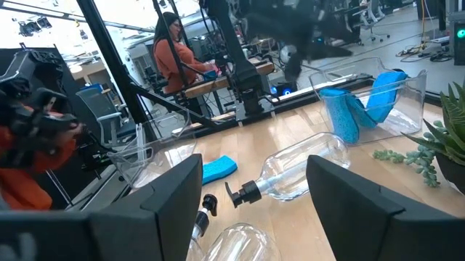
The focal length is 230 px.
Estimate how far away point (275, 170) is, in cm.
36.7
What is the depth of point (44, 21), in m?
3.366
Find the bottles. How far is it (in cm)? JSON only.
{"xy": [291, 174], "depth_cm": 35.7}
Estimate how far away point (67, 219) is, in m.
0.033
